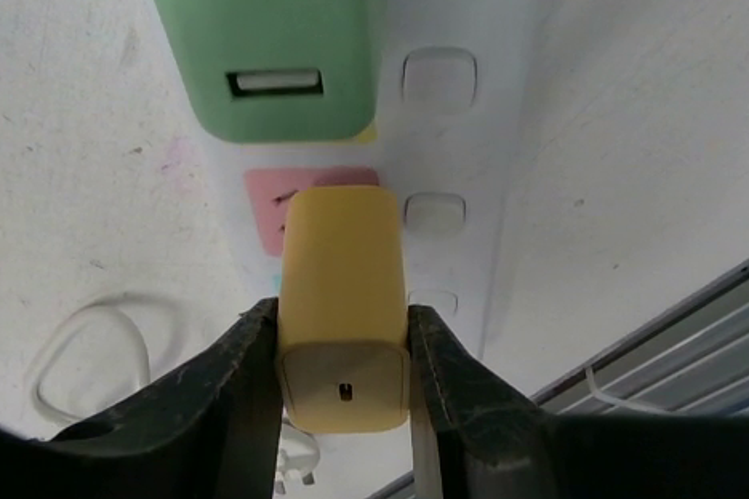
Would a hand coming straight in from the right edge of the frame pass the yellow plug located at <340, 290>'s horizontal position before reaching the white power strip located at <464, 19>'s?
no
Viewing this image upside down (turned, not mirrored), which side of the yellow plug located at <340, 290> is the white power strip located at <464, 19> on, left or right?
left
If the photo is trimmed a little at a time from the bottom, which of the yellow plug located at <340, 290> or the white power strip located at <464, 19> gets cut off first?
the yellow plug
